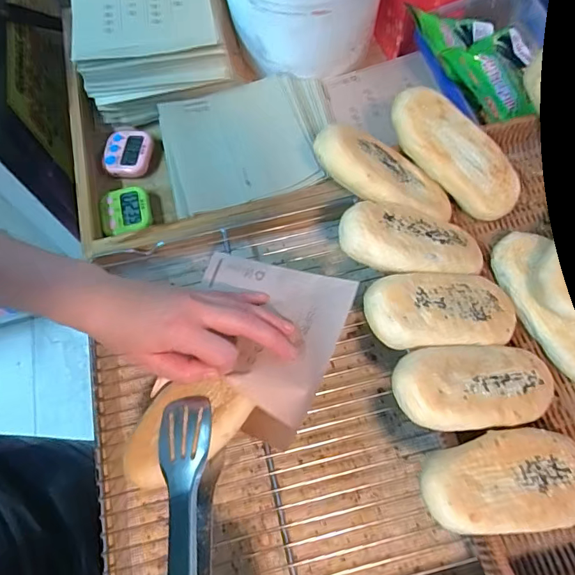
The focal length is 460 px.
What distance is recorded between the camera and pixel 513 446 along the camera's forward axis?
1.092 ft

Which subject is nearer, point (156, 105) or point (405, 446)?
point (405, 446)

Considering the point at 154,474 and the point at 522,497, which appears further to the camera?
the point at 154,474

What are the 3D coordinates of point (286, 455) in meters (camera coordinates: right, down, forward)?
(-0.001, 0.164, 0.453)

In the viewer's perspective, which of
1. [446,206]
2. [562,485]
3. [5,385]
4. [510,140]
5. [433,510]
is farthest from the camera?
[5,385]

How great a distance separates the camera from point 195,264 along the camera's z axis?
49.3 centimetres

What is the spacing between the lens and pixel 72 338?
138.0 cm

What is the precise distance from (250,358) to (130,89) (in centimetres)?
40.1

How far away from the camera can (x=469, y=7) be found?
591 millimetres

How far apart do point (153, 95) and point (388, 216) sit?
37.0 cm

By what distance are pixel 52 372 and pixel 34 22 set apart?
90.4 cm

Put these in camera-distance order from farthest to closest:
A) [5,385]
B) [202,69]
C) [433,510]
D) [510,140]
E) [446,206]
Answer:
[5,385]
[202,69]
[510,140]
[446,206]
[433,510]

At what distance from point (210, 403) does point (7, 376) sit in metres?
1.287

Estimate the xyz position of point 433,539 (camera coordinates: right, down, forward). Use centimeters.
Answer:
(12.9, 22.3, 41.0)

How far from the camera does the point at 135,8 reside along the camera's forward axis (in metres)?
0.573

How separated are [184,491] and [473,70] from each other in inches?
21.07

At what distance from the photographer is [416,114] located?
426 millimetres

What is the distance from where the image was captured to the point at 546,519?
12.50 inches

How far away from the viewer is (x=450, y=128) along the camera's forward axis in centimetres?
44.0

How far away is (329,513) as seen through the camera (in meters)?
0.430

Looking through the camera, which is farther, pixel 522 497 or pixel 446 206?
pixel 446 206

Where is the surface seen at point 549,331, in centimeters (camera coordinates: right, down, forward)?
(22.9, 3.9, 40.5)

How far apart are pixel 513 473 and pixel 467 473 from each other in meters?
0.040
